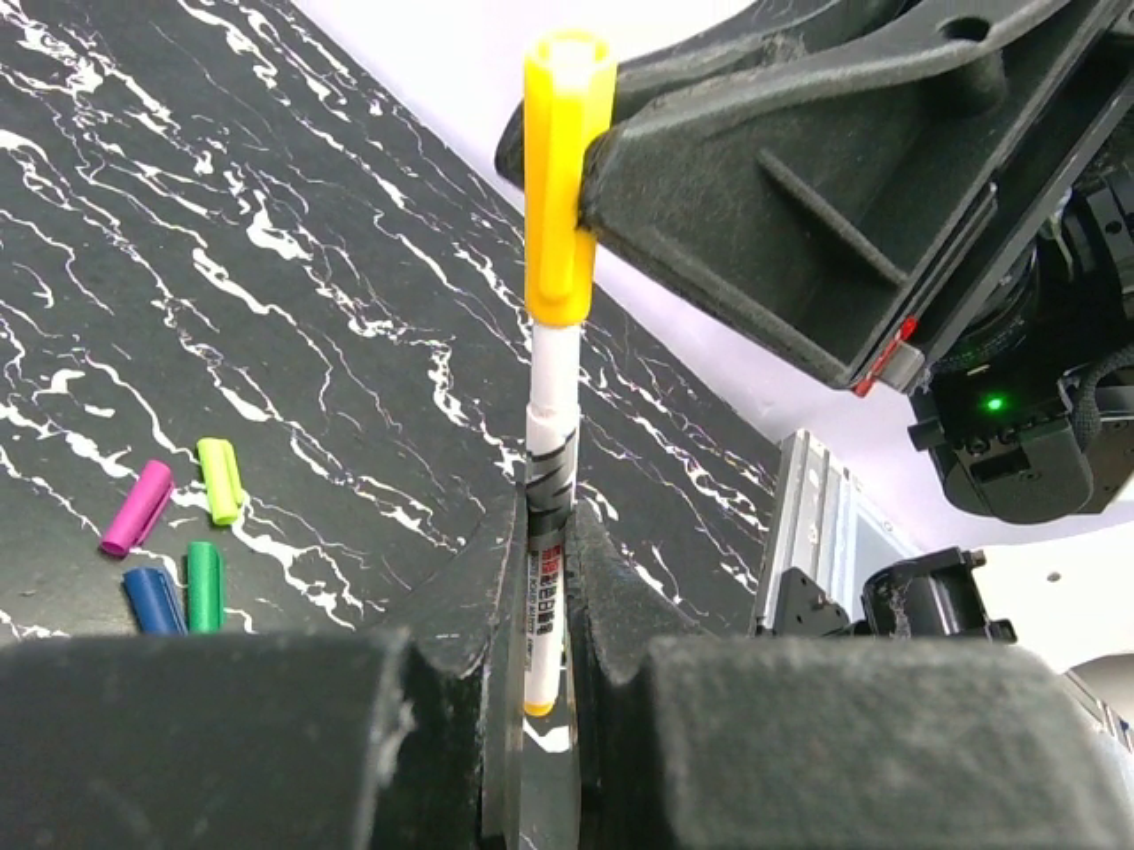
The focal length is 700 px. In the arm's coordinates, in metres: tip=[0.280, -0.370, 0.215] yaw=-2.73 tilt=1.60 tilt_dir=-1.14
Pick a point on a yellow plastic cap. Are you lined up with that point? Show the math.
Yellow plastic cap: at (569, 69)
Spot straight below the gripper: (253, 756)
Error right in the image ≈ -0.048 m (measured in the arm's xy plane; from this camera angle, the point appears right of the landing spot)
Error up in the image ≈ 0.008 m
Image right, in the arm's axes = (cos(yaw), sin(yaw)) = (cos(-2.73), sin(-2.73)) = (-0.916, -0.400)
Image up, in the arm's axes = (-sin(yaw), cos(yaw)) = (0.400, -0.916)
Move = error right * image right + error up * image up = -0.048 * (-0.916, -0.400) + 0.008 * (0.400, -0.916) = (0.047, 0.012) m
Target = tip + move = (0.280, -0.370) + (0.047, 0.012) = (0.327, -0.358) m
Distance to move = sqrt(0.047^2 + 0.012^2) = 0.049 m
Lined up (within 0.02 m)? 0.049 >= 0.02, so no
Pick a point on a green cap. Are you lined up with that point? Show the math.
Green cap: at (206, 565)
Spot straight below the gripper: (253, 756)
Error right in the image ≈ -0.042 m
Error up in the image ≈ 0.065 m
Image right, in the arm's axes = (cos(yaw), sin(yaw)) = (cos(-2.73), sin(-2.73)) = (-0.916, -0.400)
Image up, in the arm's axes = (-sin(yaw), cos(yaw)) = (0.400, -0.916)
Move = error right * image right + error up * image up = -0.042 * (-0.916, -0.400) + 0.065 * (0.400, -0.916) = (0.064, -0.043) m
Target = tip + move = (0.280, -0.370) + (0.064, -0.043) = (0.344, -0.413) m
Distance to move = sqrt(0.064^2 + (-0.043)^2) = 0.077 m
Lined up (within 0.02 m)? 0.077 >= 0.02, so no
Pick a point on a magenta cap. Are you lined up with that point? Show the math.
Magenta cap: at (151, 491)
Spot straight below the gripper: (253, 756)
Error right in the image ≈ -0.073 m
Error up in the image ≈ 0.090 m
Image right, in the arm's axes = (cos(yaw), sin(yaw)) = (cos(-2.73), sin(-2.73)) = (-0.916, -0.400)
Image up, in the arm's axes = (-sin(yaw), cos(yaw)) = (0.400, -0.916)
Move = error right * image right + error up * image up = -0.073 * (-0.916, -0.400) + 0.090 * (0.400, -0.916) = (0.103, -0.053) m
Target = tip + move = (0.280, -0.370) + (0.103, -0.053) = (0.383, -0.423) m
Distance to move = sqrt(0.103^2 + (-0.053)^2) = 0.116 m
Lined up (within 0.02 m)? 0.116 >= 0.02, so no
